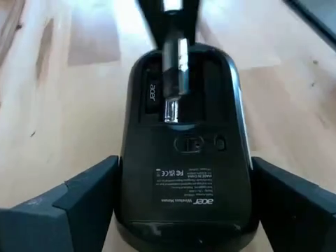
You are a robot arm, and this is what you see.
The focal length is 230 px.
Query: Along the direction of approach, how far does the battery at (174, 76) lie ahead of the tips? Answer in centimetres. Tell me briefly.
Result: The gripper's remaining advance to be level with the battery at (174, 76) is 1.1 cm.
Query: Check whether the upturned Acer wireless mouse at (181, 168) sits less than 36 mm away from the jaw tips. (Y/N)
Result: Y
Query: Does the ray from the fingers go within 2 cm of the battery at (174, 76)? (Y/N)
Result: N
